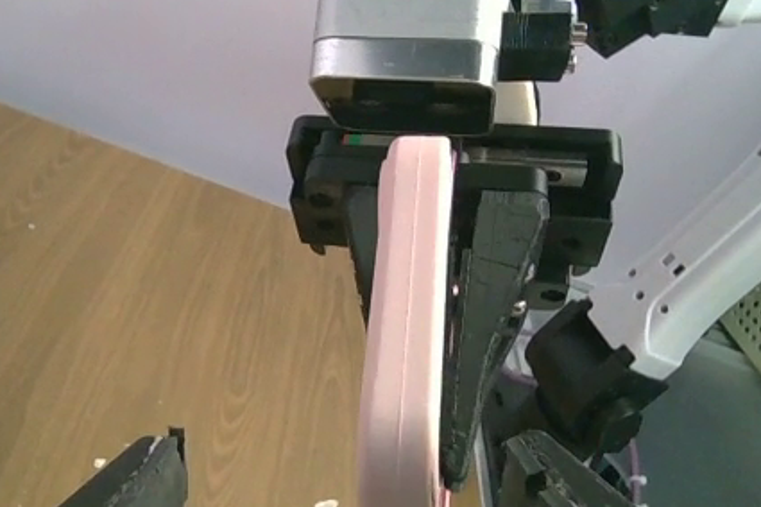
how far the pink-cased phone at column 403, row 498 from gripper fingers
15mm
